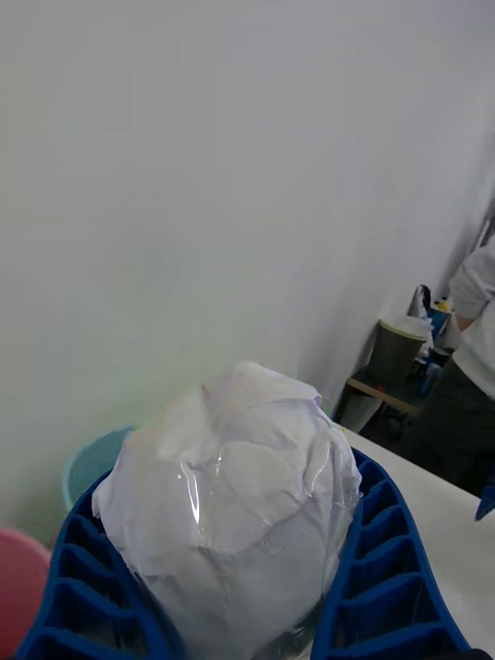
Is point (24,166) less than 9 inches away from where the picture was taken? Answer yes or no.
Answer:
No
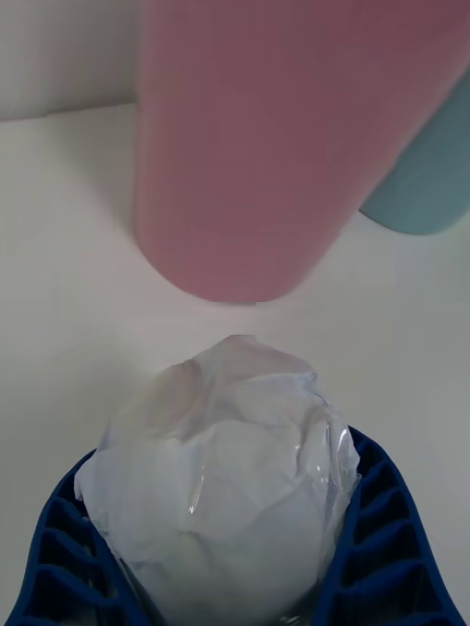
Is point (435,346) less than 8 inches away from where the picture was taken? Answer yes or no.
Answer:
No
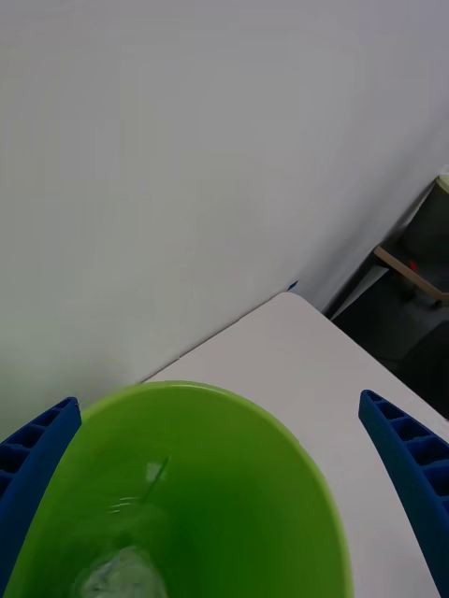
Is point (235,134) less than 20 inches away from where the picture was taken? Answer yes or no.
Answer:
Yes
